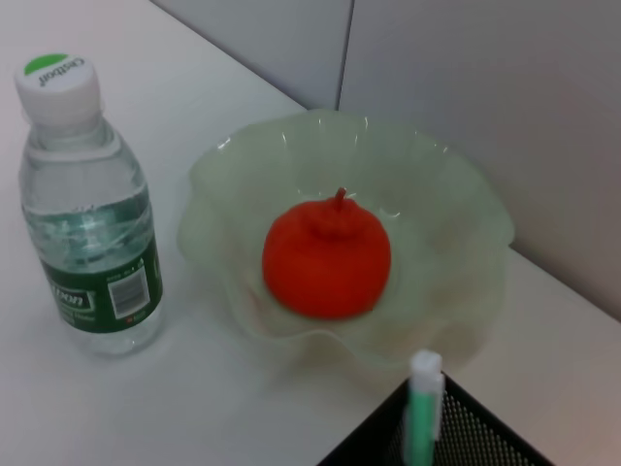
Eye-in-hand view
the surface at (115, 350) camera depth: 351 millimeters
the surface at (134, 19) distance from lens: 623 millimeters
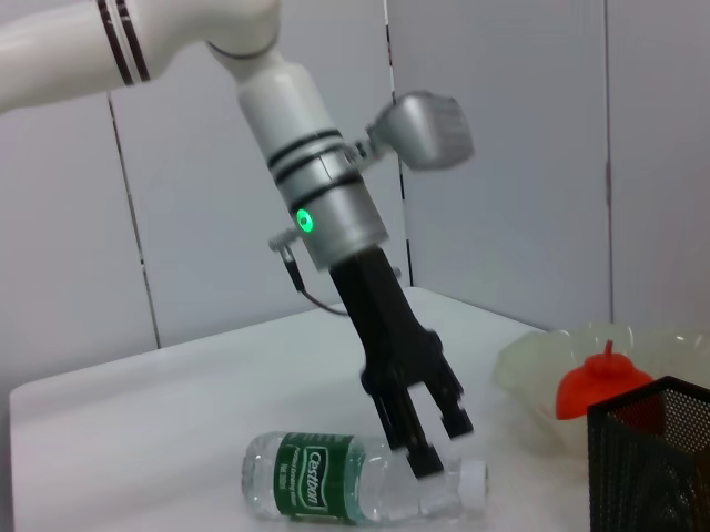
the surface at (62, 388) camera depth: 822 millimeters
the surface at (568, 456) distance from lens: 553 millimeters
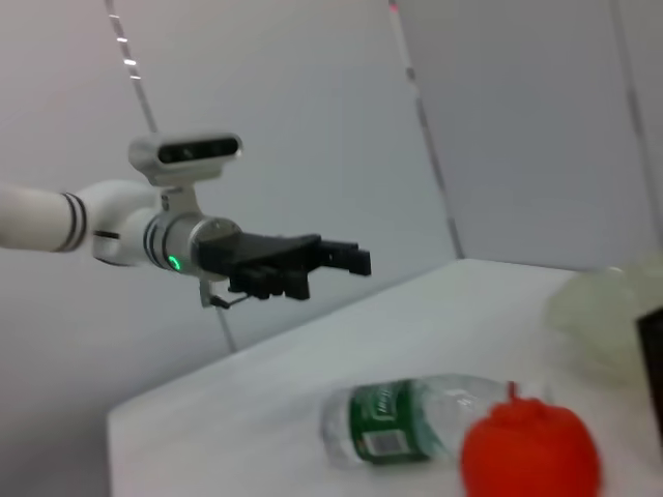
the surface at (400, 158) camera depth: 1006 millimeters
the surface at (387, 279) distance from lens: 1022 millimeters
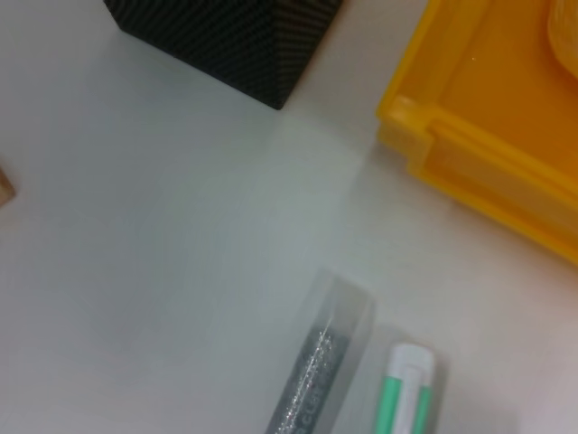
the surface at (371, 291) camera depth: 196 millimeters
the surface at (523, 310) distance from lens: 195 millimeters
